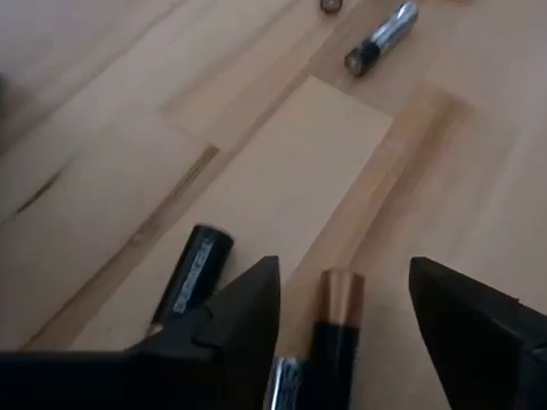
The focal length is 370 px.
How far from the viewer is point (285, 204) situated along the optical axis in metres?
0.13

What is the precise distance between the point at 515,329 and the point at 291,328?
0.07m

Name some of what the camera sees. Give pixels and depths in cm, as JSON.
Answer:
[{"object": "copper-ended battery", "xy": [326, 341], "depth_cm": 10.7}, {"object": "dark battery", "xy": [192, 273], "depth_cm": 11.3}]

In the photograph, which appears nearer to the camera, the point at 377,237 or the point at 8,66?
the point at 377,237

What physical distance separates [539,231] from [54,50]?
0.21 m

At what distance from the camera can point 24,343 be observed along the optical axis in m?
0.12

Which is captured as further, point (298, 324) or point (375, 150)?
point (375, 150)

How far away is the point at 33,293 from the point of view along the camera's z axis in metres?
0.12

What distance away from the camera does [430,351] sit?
0.09 m

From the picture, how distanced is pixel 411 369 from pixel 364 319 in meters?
0.02

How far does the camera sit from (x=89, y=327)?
0.393ft

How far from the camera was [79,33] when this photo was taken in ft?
0.56

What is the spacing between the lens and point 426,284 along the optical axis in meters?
0.09

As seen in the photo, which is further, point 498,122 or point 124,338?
point 498,122

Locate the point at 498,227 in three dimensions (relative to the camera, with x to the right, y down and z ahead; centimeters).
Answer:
(8.3, 0.8, 12.7)

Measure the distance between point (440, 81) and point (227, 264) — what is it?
119mm

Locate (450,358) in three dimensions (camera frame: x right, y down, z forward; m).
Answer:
(0.040, 0.034, 0.078)

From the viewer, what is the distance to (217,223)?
0.433ft
